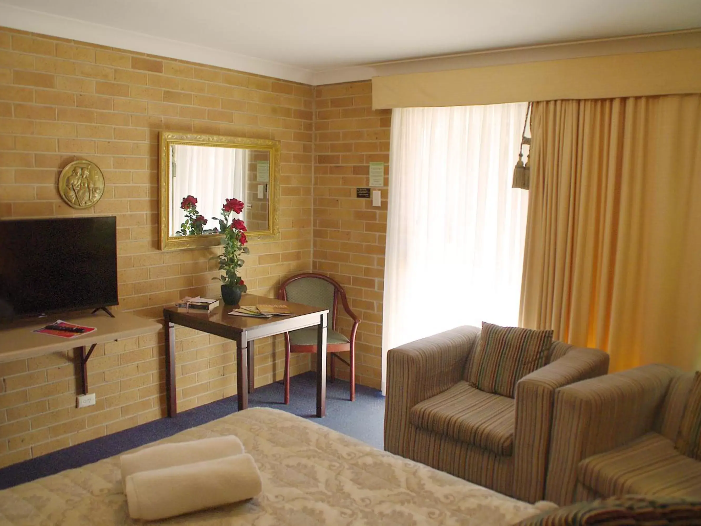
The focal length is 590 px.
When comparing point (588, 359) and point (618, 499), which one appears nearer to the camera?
point (618, 499)

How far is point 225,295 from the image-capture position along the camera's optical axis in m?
4.03

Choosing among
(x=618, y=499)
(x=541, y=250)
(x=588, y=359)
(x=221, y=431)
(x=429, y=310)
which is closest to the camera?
(x=618, y=499)

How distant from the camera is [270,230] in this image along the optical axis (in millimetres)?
4639

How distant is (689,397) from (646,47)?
1882 mm

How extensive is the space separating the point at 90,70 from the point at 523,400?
300 centimetres

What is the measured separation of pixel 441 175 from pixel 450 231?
0.40 m

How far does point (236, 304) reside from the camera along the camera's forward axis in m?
4.06

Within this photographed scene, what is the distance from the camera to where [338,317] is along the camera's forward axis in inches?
194

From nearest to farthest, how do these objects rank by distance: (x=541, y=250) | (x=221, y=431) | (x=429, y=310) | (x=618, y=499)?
(x=618, y=499)
(x=221, y=431)
(x=541, y=250)
(x=429, y=310)

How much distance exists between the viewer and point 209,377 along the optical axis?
14.3 ft

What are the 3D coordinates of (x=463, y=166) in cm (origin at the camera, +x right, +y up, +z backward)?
(78, 67, -410)

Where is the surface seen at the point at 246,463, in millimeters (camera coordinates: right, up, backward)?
(-330, -632, -1878)

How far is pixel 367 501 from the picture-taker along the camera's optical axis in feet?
6.19

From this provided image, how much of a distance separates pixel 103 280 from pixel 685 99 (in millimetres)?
3383

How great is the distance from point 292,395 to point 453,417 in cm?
182

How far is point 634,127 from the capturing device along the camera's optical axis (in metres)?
3.36

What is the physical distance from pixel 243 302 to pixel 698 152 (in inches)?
115

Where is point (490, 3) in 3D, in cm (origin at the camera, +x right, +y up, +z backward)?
(65, 121, -275)

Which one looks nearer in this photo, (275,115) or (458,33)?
(458,33)

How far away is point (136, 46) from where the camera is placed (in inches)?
144

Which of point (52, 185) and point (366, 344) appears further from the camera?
point (366, 344)

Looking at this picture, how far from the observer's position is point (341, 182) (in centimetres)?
481
